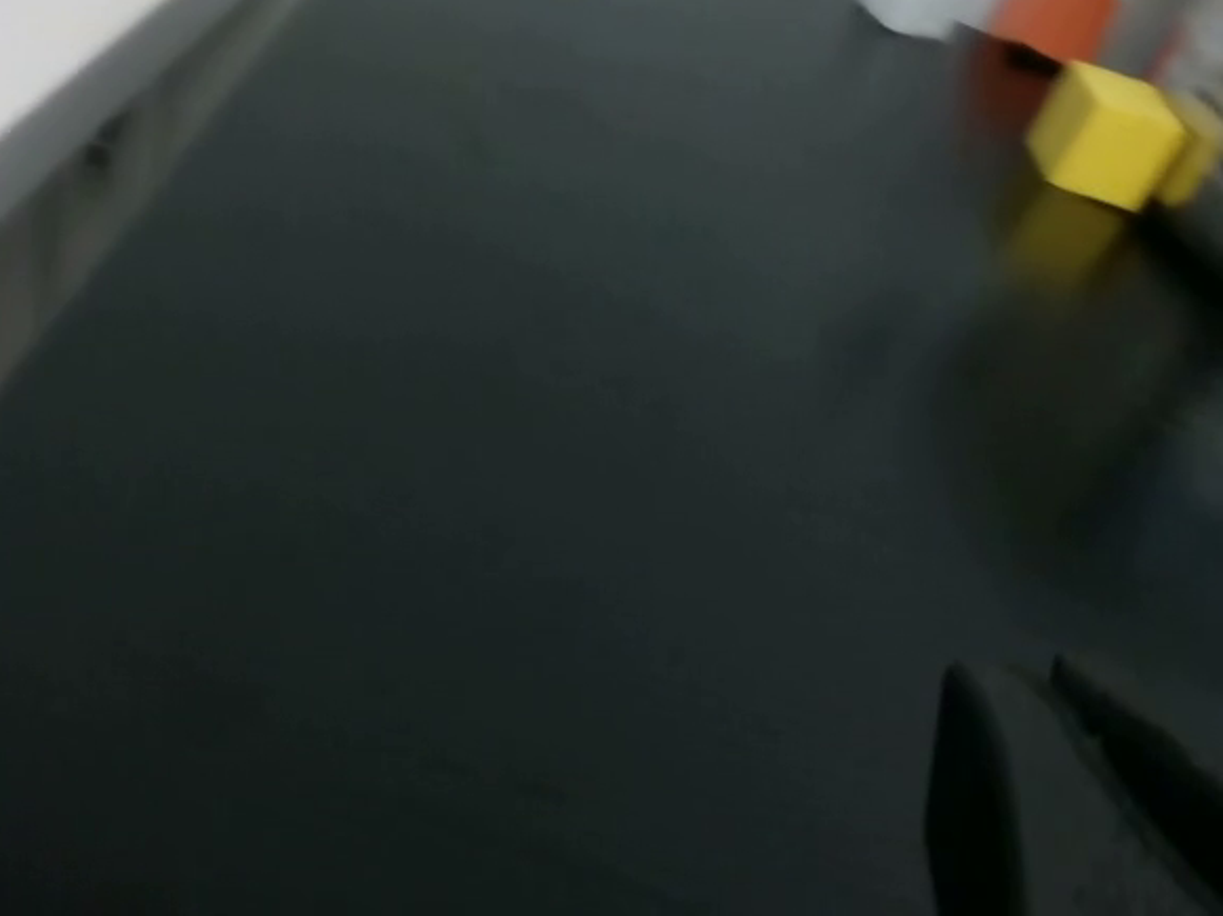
Q: I need the width of the yellow cube seen at 1108,135.
A: 2 inches B: 1 inch
A: A: 2 inches
